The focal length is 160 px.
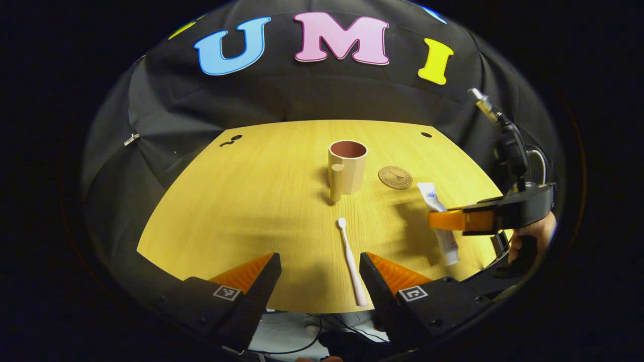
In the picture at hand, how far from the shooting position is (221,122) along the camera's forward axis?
610mm

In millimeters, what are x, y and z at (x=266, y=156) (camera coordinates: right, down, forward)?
(-167, -100, 464)

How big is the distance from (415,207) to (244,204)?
1.224ft

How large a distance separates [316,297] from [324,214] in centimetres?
17.2

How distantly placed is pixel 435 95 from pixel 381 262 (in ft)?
2.727

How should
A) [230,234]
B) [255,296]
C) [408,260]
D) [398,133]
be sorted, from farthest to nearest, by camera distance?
[398,133] → [230,234] → [408,260] → [255,296]

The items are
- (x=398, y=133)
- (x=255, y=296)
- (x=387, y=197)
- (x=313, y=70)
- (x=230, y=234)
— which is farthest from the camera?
(x=398, y=133)

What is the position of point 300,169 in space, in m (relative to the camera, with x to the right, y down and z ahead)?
(-0.056, -0.048, 0.412)

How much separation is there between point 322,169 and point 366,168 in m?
0.116

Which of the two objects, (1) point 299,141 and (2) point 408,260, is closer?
(2) point 408,260

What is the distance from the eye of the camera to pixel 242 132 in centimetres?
63.1

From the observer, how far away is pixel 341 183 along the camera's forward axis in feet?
0.937

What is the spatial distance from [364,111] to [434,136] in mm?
358

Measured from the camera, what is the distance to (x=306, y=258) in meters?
0.237

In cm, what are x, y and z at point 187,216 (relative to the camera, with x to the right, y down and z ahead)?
(-33.2, 8.9, 29.1)

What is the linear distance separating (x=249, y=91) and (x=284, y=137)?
0.294m

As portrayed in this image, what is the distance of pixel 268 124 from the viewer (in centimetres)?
67.5

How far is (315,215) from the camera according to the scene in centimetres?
30.1

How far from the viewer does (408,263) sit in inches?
8.29

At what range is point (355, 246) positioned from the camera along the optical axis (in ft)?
0.820

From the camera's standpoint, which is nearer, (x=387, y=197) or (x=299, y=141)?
(x=387, y=197)

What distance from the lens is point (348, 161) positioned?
0.277 meters

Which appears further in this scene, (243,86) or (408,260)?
(243,86)
